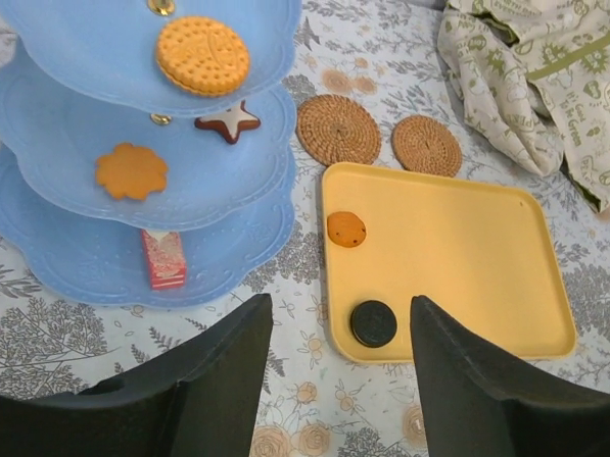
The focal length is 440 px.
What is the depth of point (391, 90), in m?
0.584
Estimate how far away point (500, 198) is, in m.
0.573
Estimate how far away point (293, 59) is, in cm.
25.3
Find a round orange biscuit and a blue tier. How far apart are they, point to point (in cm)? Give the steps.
Round orange biscuit: at (203, 55), depth ≈ 23.0 cm
Blue tier: at (58, 128), depth ≈ 29.4 cm
Offset across the image ≈ 12.1 cm
Depth offset = 29.4 - 23.0 = 6.4 cm
Straight-line distance = √(offset across the image² + depth offset²) = √(12.1² + 6.4²) = 13.7 cm
